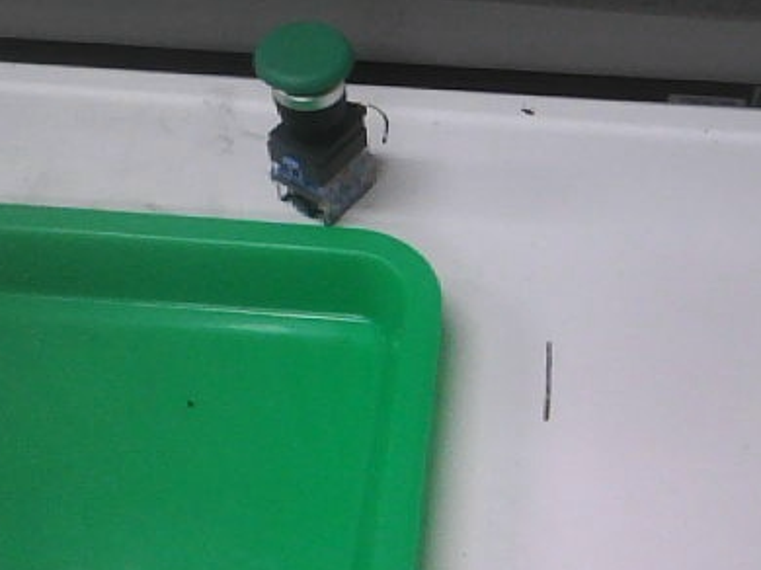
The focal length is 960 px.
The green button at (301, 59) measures 0.037 m across.
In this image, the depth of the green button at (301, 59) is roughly 0.366 m.
